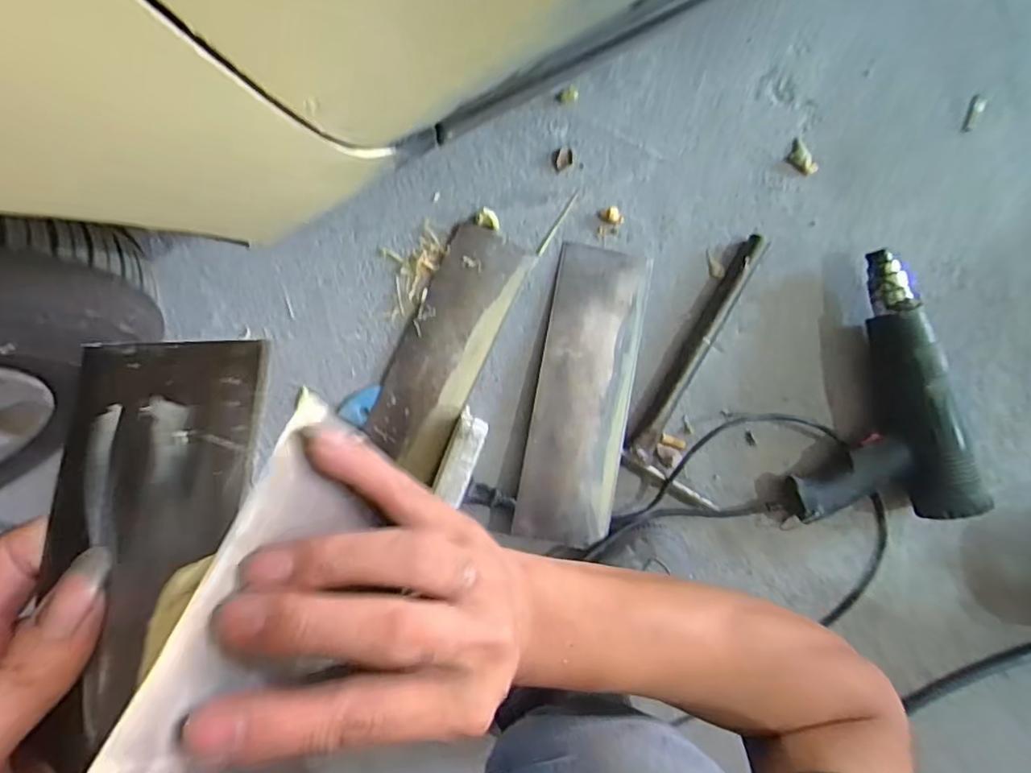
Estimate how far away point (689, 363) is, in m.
0.629
